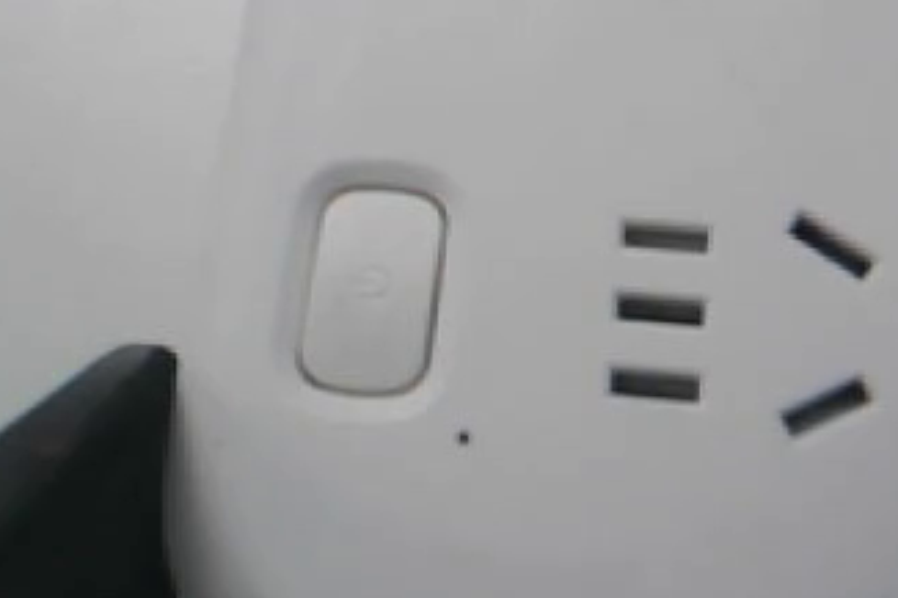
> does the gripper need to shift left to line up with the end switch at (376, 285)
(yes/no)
Yes.
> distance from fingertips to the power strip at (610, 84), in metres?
The separation between the fingertips and the power strip at (610, 84) measures 0.037 m.
